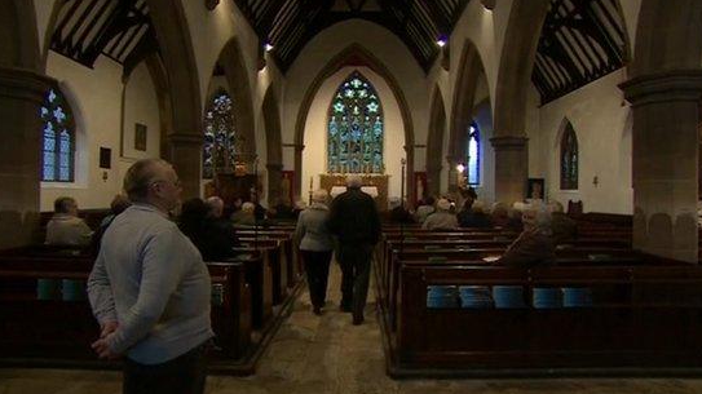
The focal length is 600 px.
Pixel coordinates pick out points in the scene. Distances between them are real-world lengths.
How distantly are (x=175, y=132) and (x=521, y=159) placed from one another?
6.23 meters

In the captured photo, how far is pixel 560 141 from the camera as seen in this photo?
18886 mm

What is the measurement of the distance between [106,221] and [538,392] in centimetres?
326

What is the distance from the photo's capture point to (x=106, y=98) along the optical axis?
16.2 metres

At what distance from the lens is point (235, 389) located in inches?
155

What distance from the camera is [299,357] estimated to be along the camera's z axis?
15.6 ft

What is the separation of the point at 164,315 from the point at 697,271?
4.09 m

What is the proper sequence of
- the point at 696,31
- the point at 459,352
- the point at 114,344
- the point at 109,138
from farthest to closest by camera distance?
the point at 109,138 → the point at 696,31 → the point at 459,352 → the point at 114,344

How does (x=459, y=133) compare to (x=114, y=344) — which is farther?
(x=459, y=133)

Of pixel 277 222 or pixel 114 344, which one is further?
pixel 277 222

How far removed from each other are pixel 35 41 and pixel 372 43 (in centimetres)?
1688

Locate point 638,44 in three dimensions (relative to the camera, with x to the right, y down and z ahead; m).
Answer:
(2.76, -1.47, 5.81)

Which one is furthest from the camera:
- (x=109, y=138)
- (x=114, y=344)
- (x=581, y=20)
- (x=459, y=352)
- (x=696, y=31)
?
(x=109, y=138)

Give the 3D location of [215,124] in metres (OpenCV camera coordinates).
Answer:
(-5.13, -2.73, 22.36)

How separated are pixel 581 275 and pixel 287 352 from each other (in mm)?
2344

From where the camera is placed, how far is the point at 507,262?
14.7 feet

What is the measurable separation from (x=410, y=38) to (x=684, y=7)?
16300 millimetres

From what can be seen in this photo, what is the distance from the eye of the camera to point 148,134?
756 inches

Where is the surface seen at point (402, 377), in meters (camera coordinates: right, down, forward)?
(0.36, 1.27, 4.22)

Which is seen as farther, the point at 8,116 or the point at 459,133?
the point at 459,133

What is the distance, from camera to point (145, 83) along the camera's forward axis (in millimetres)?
18808

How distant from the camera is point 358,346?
5049mm

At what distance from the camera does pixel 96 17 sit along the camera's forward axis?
1409cm
